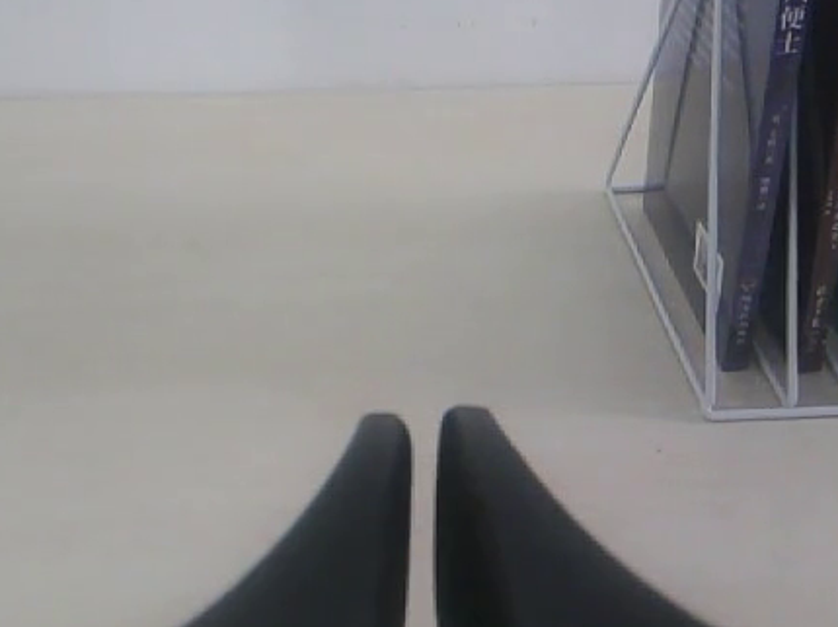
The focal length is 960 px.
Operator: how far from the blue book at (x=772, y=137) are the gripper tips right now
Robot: ~30.0 cm
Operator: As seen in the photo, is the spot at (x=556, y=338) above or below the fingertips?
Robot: above
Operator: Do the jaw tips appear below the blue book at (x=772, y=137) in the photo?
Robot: yes
